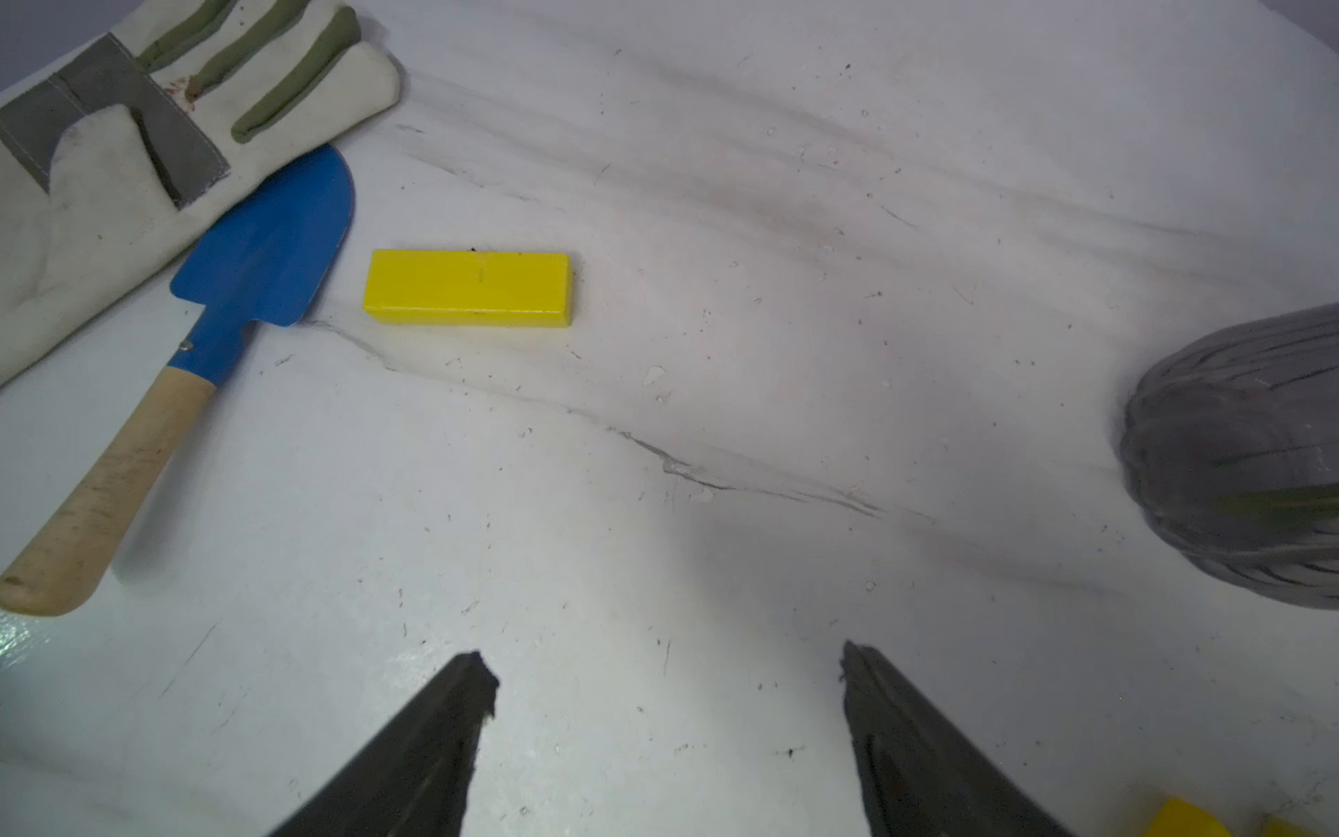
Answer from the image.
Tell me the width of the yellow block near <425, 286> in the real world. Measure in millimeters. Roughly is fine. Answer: approx. 32 mm
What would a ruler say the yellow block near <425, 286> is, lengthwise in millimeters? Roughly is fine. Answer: approx. 94 mm
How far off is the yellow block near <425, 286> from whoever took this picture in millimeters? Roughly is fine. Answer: approx. 216 mm
